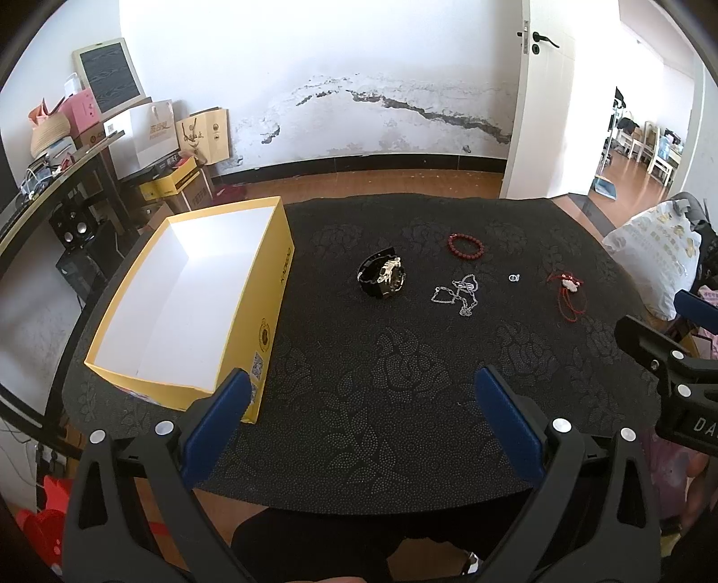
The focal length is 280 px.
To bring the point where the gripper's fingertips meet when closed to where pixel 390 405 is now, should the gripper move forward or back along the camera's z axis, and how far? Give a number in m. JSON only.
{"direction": "forward", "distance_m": 0.160}

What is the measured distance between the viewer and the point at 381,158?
5.164ft

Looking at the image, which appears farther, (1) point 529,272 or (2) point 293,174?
(2) point 293,174

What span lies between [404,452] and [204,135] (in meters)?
1.731

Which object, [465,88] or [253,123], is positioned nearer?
[465,88]

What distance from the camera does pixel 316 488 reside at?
23.0 centimetres

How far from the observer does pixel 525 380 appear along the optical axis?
0.289 m

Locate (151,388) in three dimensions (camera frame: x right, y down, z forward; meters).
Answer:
(-0.216, 0.101, 0.211)

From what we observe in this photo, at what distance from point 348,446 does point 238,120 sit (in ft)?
5.800

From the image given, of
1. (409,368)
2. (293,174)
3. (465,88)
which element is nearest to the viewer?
(409,368)

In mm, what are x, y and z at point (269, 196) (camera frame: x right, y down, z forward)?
(-545, -568, 1526)

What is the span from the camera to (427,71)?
45.35 inches

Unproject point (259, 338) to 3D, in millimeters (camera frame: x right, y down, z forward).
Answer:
(-117, 57, 303)

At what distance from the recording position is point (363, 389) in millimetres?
306

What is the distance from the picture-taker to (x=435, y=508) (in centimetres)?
20.7

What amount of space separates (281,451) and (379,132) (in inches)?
65.21

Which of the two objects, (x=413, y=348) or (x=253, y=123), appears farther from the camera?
(x=253, y=123)

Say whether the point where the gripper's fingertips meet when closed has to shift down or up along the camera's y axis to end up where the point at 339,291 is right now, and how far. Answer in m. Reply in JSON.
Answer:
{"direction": "up", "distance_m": 0.034}

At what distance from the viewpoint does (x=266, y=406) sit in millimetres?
295

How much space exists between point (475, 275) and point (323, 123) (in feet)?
4.731

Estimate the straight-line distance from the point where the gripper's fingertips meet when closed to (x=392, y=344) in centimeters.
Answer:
21.9

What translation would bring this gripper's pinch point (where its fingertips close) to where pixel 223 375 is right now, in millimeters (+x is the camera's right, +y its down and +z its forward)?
(-121, 41, 84)

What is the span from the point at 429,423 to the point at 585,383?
0.774 ft

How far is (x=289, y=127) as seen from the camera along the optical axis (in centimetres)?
140.7

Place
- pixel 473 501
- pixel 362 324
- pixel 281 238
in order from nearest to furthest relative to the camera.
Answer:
pixel 473 501 < pixel 362 324 < pixel 281 238

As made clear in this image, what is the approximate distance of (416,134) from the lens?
145.5 centimetres

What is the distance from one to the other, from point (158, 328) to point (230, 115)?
1.528 metres
